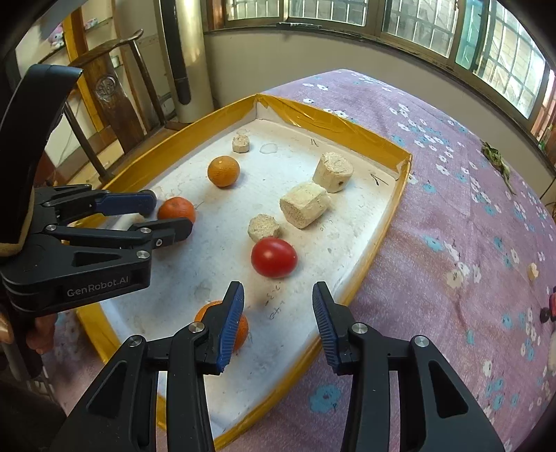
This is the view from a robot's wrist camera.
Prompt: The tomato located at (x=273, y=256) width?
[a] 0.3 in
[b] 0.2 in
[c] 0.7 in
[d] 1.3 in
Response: d

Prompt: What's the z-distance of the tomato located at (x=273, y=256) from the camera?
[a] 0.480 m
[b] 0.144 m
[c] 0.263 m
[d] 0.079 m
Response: b

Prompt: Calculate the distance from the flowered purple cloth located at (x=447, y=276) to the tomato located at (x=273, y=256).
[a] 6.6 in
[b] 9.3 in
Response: a

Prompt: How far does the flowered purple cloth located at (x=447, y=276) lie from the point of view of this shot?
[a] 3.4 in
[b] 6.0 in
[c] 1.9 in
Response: b

